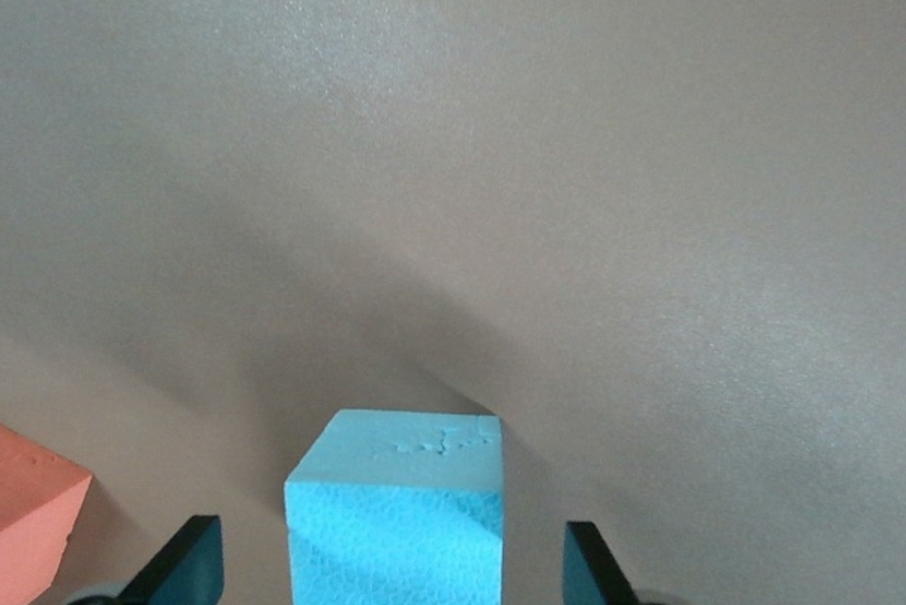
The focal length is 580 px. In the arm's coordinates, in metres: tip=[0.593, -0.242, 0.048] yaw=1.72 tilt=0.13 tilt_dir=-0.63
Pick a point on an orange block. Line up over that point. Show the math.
Orange block: pixel (14, 493)
Where the gripper would land: (394, 550)
Error right in the picture: about -0.142 m
Error up in the picture: about 0.000 m
Picture right, in the arm's axes = (cos(yaw), sin(yaw)) = (cos(1.72), sin(1.72)) = (-0.149, 0.989)
Picture up, in the arm's axes = (-sin(yaw), cos(yaw)) = (-0.989, -0.149)
Move = error right * picture right + error up * picture up = -0.142 * (-0.149, 0.989) + 0.000 * (-0.989, -0.149) = (0.021, -0.140) m
Goal = tip + move = (0.593, -0.242) + (0.021, -0.140) = (0.614, -0.382) m
Length of the move = sqrt(0.021^2 + (-0.140)^2) = 0.142 m
Lined up to begin with (within 0.02 m)? 0.142 >= 0.02, so no
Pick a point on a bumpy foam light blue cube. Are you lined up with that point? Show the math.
Bumpy foam light blue cube: pixel (393, 497)
Where the gripper would land: (394, 550)
Error right in the picture: about 0.001 m
Error up in the picture: about 0.021 m
Picture right, in the arm's axes = (cos(yaw), sin(yaw)) = (cos(1.72), sin(1.72)) = (-0.149, 0.989)
Picture up, in the arm's axes = (-sin(yaw), cos(yaw)) = (-0.989, -0.149)
Move = error right * picture right + error up * picture up = 0.001 * (-0.149, 0.989) + 0.021 * (-0.989, -0.149) = (-0.021, -0.002) m
Goal = tip + move = (0.593, -0.242) + (-0.021, -0.002) = (0.572, -0.244) m
Length of the move = sqrt((-0.021)^2 + (-0.002)^2) = 0.021 m
Lined up (within 0.02 m)? 0.021 >= 0.02, so no
